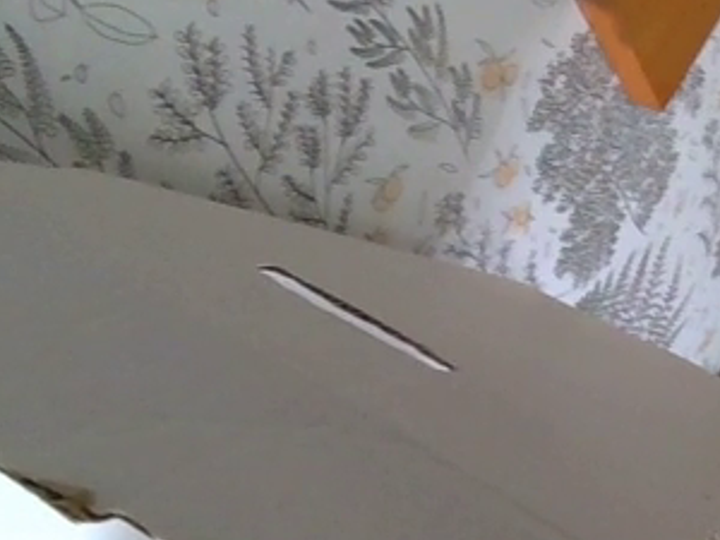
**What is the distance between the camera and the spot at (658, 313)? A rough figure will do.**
~56 centimetres

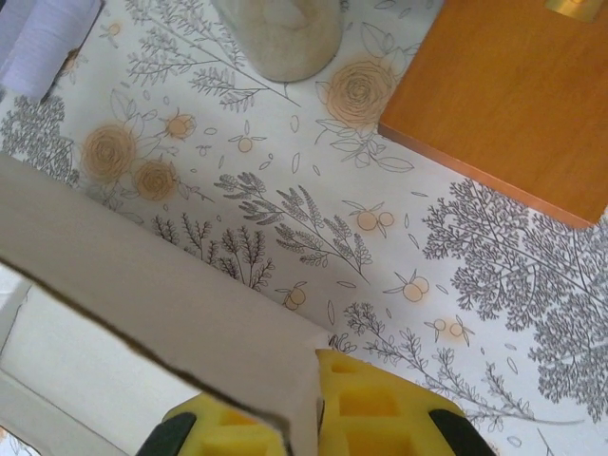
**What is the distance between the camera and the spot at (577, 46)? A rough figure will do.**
~19 centimetres

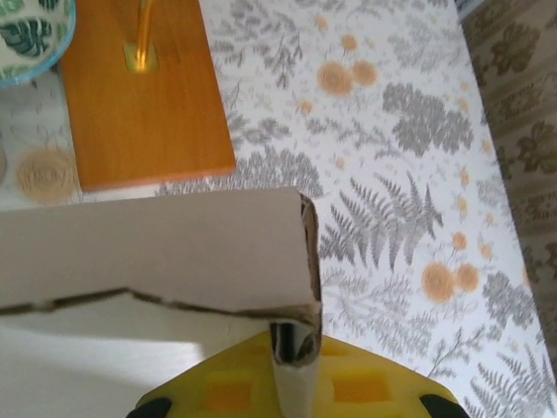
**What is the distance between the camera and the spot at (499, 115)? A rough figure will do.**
~53 centimetres

